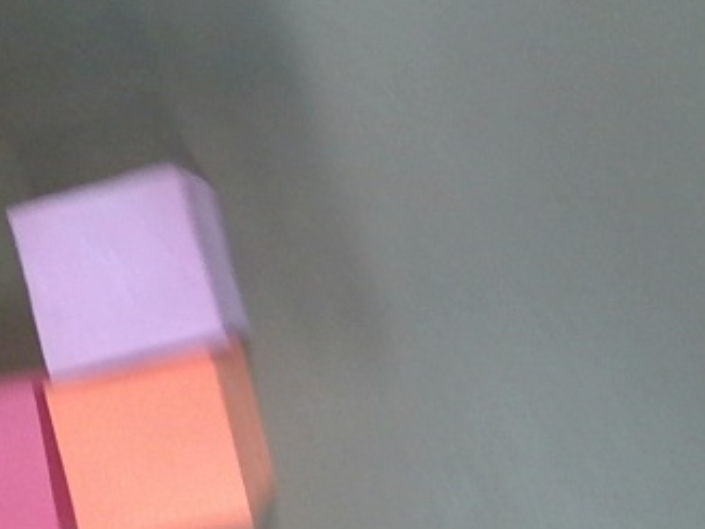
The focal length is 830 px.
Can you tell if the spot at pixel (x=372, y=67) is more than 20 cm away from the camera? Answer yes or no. yes
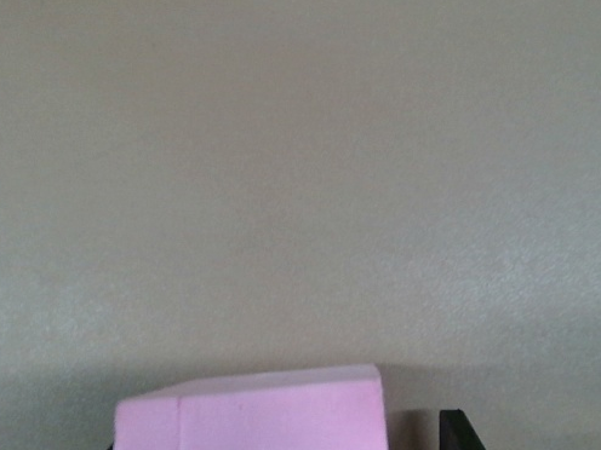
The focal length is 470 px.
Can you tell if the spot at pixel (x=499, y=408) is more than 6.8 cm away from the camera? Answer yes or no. yes
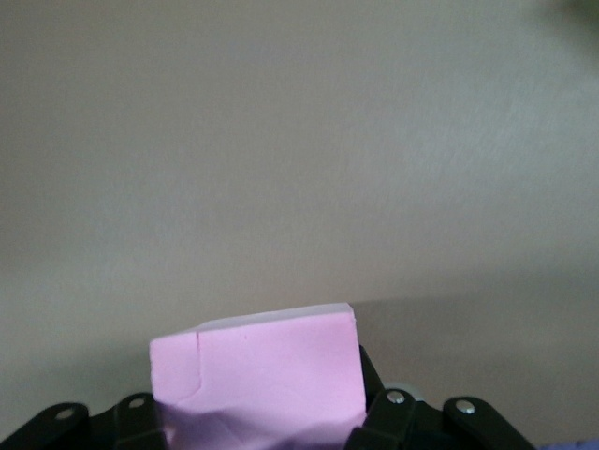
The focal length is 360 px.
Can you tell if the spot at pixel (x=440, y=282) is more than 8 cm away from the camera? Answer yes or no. yes
